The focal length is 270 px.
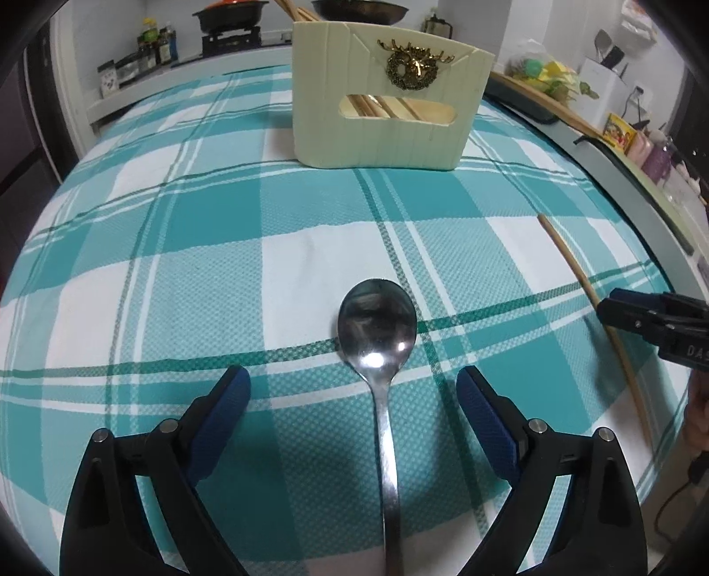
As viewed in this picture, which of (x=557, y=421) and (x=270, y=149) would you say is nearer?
(x=557, y=421)

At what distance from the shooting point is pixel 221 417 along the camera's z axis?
0.081 meters

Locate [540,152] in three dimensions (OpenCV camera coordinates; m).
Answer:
(0.297, -0.222, 0.313)

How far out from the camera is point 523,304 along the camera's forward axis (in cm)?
14.9

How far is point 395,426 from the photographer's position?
0.106 meters

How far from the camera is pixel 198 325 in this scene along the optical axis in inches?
4.88

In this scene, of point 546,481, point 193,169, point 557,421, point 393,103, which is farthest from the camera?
point 193,169

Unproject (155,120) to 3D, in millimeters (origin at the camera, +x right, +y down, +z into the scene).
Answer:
(-323, -283, 292)

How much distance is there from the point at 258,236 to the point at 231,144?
149 millimetres

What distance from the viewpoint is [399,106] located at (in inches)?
6.63

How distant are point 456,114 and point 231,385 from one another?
0.238 metres

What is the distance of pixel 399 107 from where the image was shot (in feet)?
0.556

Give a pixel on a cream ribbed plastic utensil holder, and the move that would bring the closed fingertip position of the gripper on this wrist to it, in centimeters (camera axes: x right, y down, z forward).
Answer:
(390, 98), offset (2.9, -18.1, 3.5)

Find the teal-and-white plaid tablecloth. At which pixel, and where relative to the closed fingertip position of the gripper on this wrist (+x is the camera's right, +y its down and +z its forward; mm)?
[177,266], offset (-107, -51, 12)

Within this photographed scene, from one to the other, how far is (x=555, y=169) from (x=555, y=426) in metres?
0.364

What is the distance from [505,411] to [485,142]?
0.336m

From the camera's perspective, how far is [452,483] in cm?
9.2

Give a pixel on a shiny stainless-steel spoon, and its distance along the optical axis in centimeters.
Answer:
[379, 337], 11.7 centimeters

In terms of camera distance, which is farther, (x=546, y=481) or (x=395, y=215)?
(x=395, y=215)

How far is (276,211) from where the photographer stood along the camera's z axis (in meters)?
0.173
